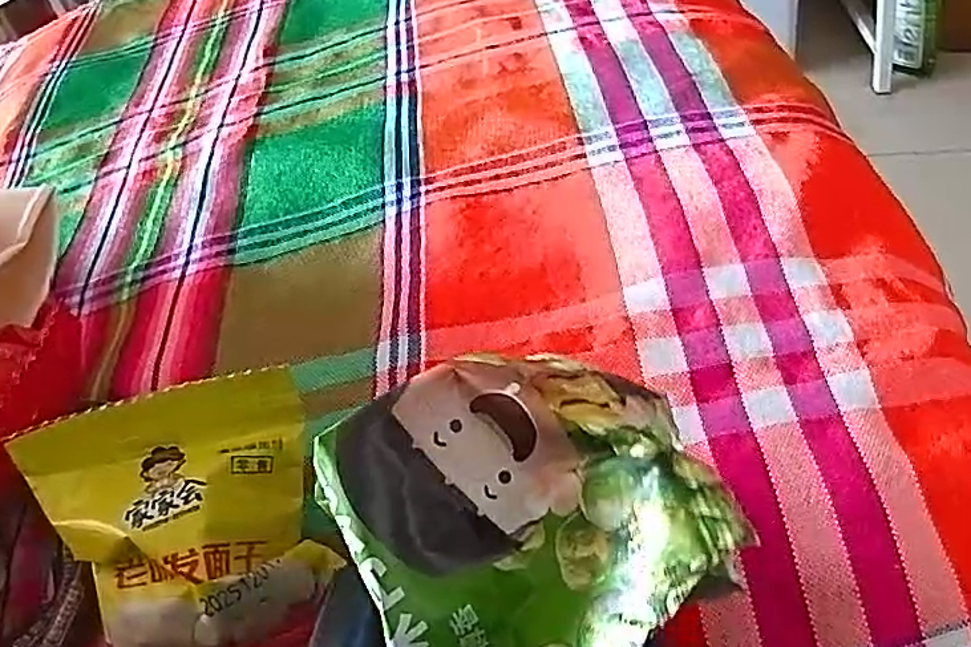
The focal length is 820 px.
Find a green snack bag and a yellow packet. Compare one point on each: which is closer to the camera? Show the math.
Green snack bag: at (525, 516), depth: about 9.7 cm
Yellow packet: at (170, 492), depth: about 13.0 cm
Comparison: 9.7 < 13.0
Closer to the camera: green snack bag
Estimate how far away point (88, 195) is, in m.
0.250
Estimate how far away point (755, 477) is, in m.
0.134
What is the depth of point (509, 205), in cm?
19.1
